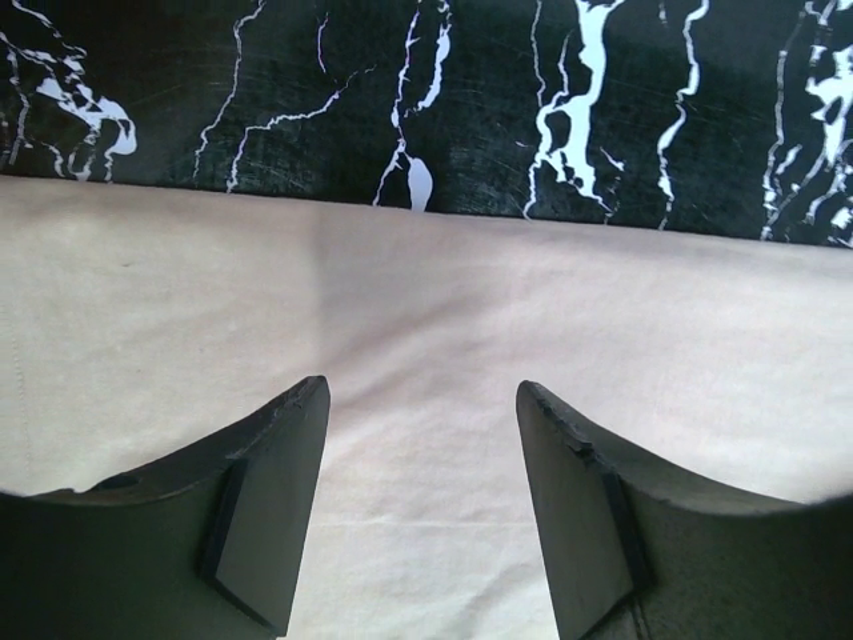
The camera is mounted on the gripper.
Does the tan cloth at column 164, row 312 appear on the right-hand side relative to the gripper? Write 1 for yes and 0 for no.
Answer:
0
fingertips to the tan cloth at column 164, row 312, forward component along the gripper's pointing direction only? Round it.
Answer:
About 0.04 metres
